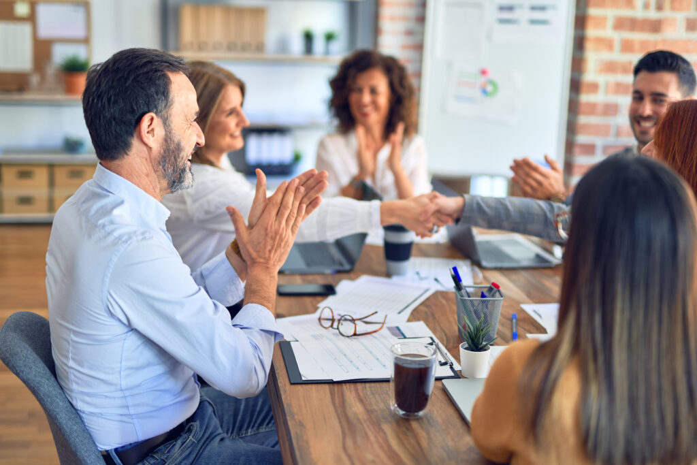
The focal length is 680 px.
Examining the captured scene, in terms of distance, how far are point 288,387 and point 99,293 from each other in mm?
391

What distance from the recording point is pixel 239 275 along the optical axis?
1.70 m

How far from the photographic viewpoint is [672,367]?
847 millimetres

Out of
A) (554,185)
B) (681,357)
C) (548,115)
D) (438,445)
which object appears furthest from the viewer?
(548,115)

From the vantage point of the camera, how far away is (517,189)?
3.08 m

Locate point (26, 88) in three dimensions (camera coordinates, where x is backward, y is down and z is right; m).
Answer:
(-5.40, -1.13, -2.54)

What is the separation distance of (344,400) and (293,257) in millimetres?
1008

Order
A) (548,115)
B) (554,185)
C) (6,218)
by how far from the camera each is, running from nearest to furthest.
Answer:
(554,185) < (548,115) < (6,218)

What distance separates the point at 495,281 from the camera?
2.00m

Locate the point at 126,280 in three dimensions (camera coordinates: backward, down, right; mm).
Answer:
(-1196, 83, -389)

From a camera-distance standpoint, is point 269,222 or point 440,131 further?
point 440,131

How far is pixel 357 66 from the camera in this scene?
3369mm

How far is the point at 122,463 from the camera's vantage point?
1.30 metres

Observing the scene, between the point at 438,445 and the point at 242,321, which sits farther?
the point at 242,321

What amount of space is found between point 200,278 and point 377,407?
69 cm

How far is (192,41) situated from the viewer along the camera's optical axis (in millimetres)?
5195

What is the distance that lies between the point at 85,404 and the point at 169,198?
0.96 m

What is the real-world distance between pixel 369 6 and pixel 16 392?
379 centimetres

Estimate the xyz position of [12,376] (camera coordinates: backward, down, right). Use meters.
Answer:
(-2.98, 0.63, -1.47)

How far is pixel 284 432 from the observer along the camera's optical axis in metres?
1.21

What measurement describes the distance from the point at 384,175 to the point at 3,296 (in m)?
2.32

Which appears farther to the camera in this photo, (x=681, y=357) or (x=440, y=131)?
(x=440, y=131)

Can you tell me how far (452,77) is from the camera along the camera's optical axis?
4.18 meters
